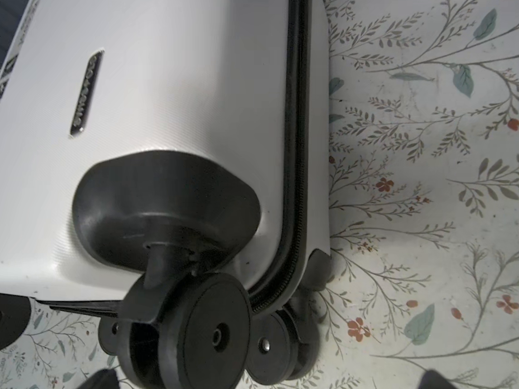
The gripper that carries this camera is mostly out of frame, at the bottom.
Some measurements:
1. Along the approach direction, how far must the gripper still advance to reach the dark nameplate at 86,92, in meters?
0.130 m
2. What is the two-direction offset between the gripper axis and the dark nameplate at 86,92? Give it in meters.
left by 0.104 m / up by 0.067 m
